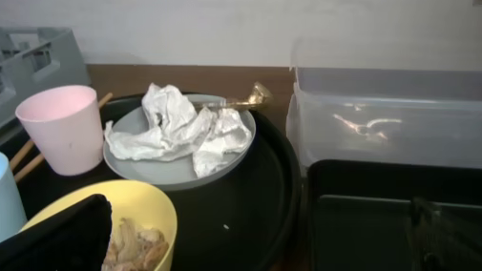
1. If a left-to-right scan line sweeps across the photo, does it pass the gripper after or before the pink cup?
after
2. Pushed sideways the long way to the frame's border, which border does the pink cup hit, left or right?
right
